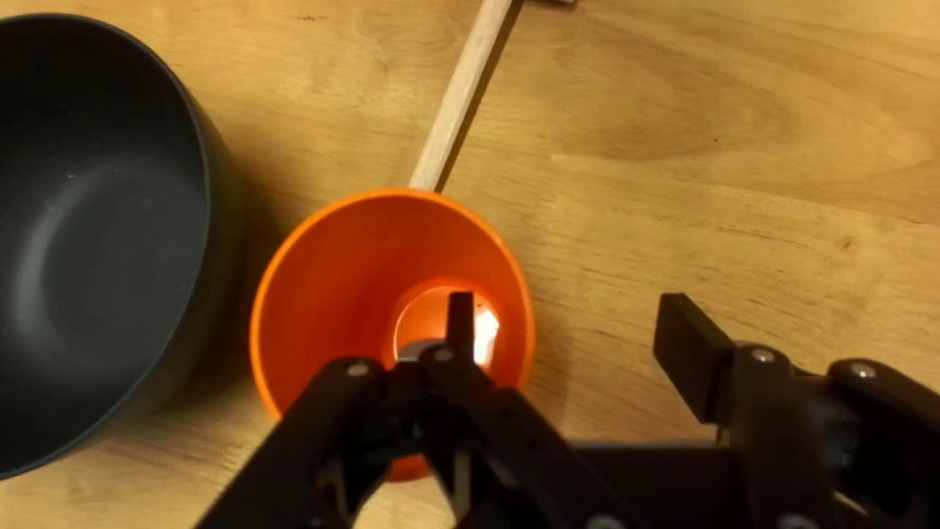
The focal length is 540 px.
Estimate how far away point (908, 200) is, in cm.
20.6
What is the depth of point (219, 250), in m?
0.186
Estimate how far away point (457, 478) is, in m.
0.105
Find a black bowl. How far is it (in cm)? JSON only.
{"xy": [122, 206], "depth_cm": 25.7}
